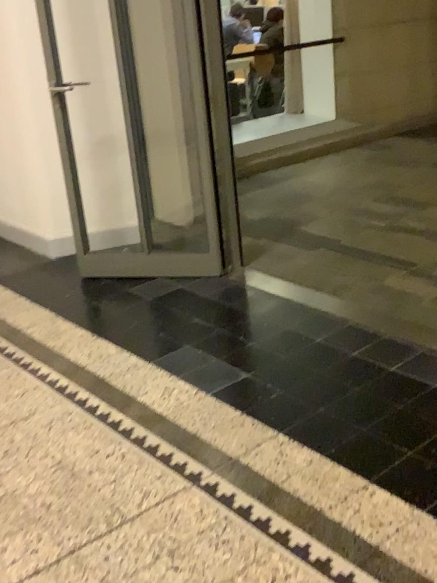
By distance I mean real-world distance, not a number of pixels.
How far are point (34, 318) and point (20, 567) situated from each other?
5.95 feet

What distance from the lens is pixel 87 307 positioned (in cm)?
396

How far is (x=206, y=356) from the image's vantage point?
11.0 ft

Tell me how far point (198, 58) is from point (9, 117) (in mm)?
1395

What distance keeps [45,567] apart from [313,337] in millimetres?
1567

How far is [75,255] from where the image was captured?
14.8 feet

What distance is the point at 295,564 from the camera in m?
2.14

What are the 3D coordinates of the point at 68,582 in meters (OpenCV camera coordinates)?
(-0.40, 0.77, 2.17)

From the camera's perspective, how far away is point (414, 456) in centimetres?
253

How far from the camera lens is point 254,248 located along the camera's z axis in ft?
14.9

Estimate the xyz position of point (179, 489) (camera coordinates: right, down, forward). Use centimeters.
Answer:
(-12, 61, 250)

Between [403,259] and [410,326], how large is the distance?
0.86 m

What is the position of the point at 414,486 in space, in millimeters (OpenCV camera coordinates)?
(592, 586, 2393)

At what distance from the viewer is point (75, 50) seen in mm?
4448

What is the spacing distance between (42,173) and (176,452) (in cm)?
248

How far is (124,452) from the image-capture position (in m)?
2.74

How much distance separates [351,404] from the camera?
2864mm
